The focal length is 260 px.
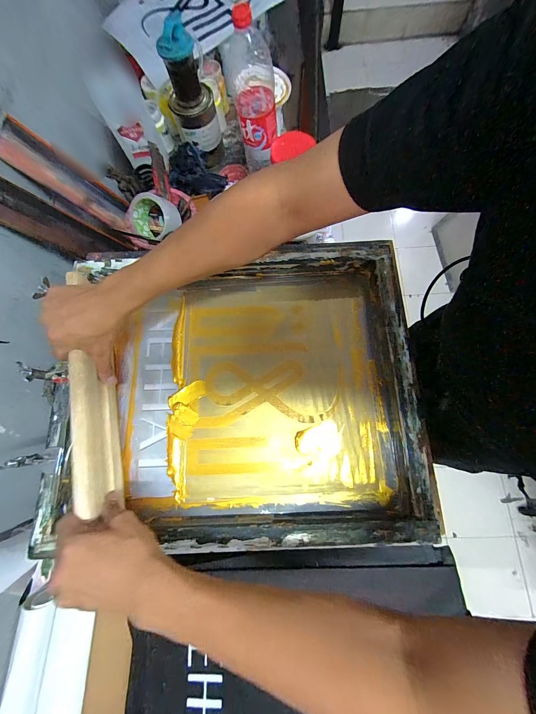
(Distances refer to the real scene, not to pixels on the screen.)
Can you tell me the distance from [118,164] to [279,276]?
24.84 inches

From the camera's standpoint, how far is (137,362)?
44.6cm

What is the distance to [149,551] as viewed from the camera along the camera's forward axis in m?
0.26

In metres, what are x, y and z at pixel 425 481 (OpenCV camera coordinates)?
(0.219, 0.172, 0.354)

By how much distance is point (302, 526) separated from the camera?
0.35 m

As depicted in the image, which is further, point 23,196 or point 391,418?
point 23,196

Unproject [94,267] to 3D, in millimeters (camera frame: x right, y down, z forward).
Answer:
(-303, -157, 445)

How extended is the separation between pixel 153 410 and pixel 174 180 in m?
0.56

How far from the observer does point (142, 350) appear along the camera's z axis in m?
0.45

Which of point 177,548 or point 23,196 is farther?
point 23,196

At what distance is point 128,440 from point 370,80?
8.418ft

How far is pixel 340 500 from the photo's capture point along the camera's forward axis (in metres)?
0.39

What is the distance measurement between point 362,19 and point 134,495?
9.810ft

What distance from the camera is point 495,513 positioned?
3.923ft

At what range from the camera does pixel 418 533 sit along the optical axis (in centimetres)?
33.9

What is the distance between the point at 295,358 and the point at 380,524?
0.27 meters

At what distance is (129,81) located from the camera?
618 mm

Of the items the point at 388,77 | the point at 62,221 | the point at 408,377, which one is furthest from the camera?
the point at 388,77

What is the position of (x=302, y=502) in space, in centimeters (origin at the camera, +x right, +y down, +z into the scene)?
(5.2, 22.2, 39.0)

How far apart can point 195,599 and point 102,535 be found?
0.11m

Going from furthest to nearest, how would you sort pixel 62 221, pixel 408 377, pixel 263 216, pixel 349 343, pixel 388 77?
pixel 388 77 → pixel 62 221 → pixel 349 343 → pixel 408 377 → pixel 263 216

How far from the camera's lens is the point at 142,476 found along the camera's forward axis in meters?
0.41
